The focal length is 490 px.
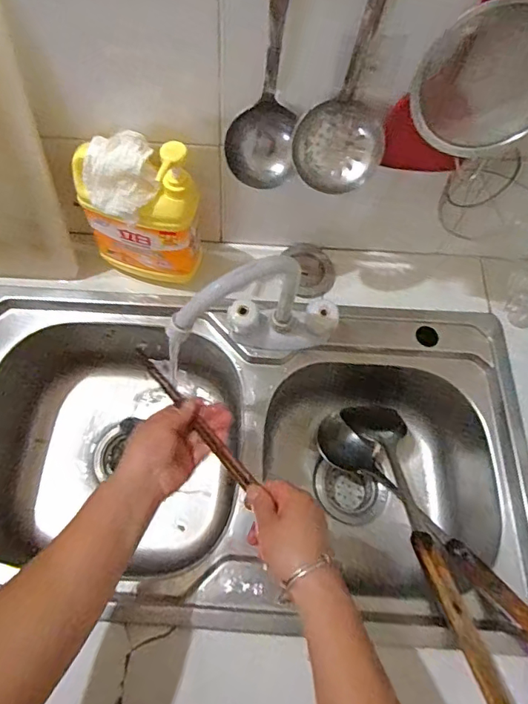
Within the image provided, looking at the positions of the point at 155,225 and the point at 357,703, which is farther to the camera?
the point at 155,225

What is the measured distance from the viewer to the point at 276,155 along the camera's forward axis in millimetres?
524

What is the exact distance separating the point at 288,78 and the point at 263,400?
39.8cm

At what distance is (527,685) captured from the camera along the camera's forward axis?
1.903 ft

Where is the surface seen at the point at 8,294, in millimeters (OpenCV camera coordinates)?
(-380, -88, 697)

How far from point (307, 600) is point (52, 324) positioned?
50.5 cm

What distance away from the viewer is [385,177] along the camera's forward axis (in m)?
0.715

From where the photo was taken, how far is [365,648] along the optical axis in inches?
15.95

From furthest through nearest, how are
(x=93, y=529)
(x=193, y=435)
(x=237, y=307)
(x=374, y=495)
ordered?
(x=374, y=495) → (x=237, y=307) → (x=193, y=435) → (x=93, y=529)

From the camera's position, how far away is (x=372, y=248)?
776 mm

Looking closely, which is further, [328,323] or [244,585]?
[328,323]

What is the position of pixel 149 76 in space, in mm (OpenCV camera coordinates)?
(-133, -321, 529)

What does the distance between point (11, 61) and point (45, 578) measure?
0.483m

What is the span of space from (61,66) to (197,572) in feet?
1.906

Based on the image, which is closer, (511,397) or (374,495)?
(511,397)

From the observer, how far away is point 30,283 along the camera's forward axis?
0.708m

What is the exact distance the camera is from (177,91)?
555 millimetres

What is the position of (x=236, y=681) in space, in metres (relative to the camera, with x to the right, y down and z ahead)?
(-0.032, 0.332, 0.554)

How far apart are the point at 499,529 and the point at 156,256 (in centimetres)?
54.1

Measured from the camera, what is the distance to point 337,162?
53.3cm

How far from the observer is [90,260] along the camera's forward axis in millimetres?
704

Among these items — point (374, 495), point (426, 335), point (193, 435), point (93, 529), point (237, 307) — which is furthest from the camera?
point (374, 495)

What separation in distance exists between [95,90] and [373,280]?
0.459m
